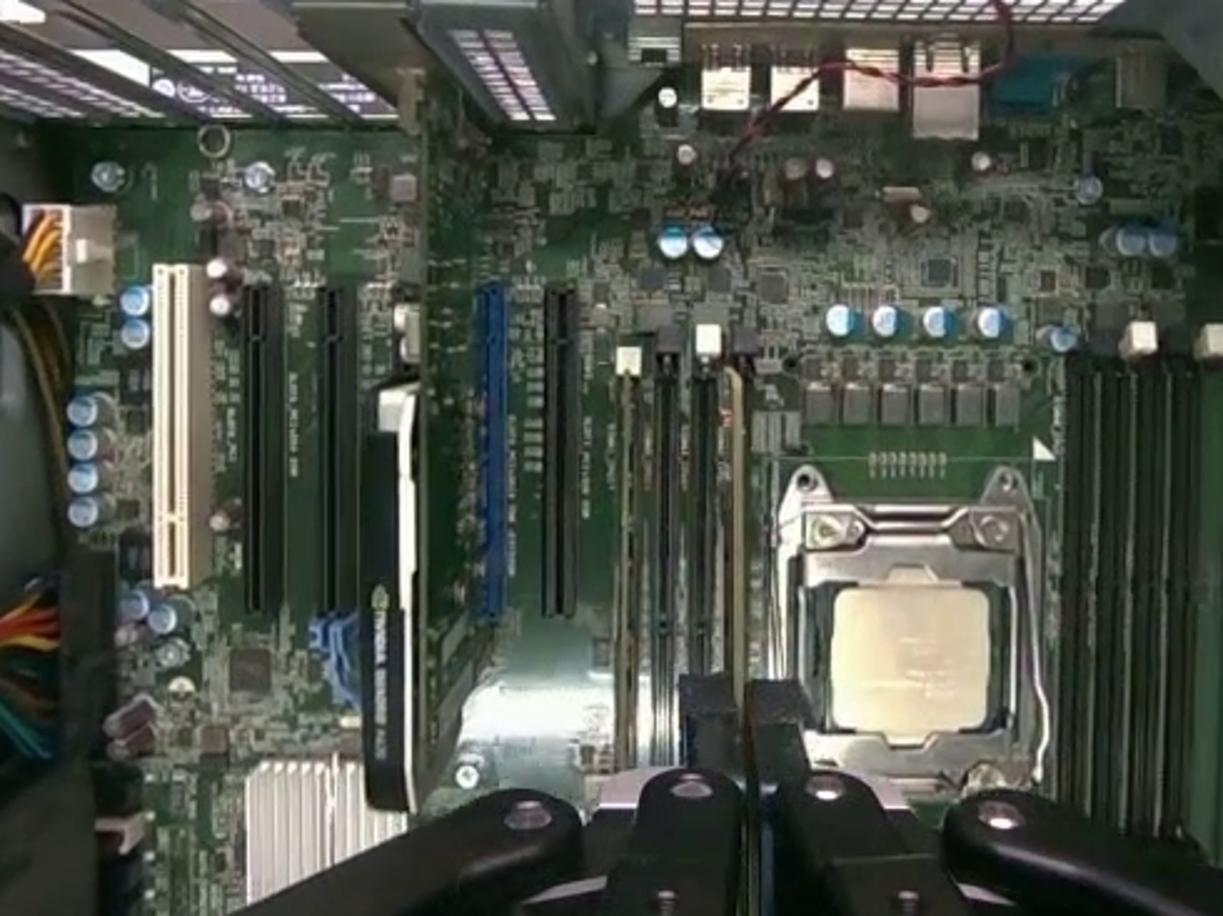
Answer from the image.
**Question:** Could you estimate how far the processor is from the camera? No need to be exact.
**Answer:** It's about 268 mm away.

**Question:** Does the processor surpass 30 mm in width?
**Answer:** Yep

